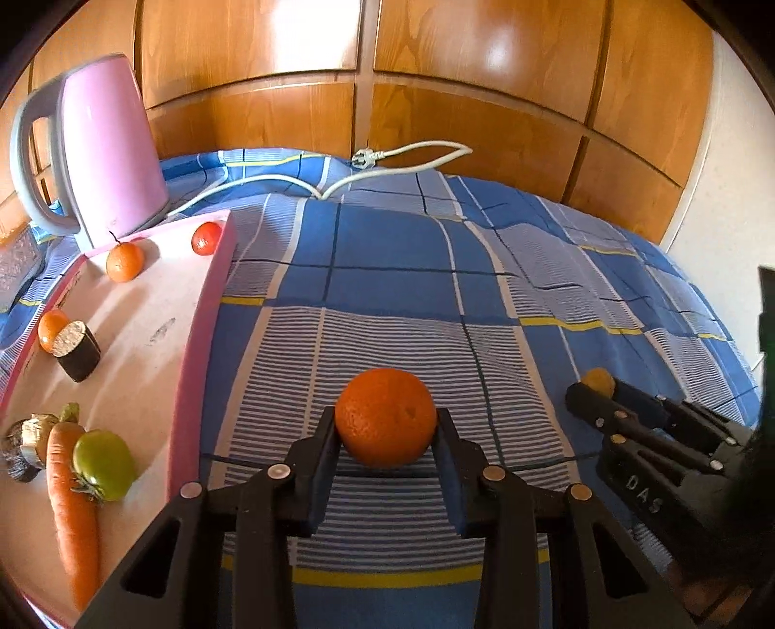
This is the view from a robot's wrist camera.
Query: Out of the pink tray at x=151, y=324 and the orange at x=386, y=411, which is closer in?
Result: orange
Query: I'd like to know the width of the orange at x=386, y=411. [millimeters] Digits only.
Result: 35
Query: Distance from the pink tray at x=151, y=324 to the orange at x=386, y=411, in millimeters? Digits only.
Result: 177
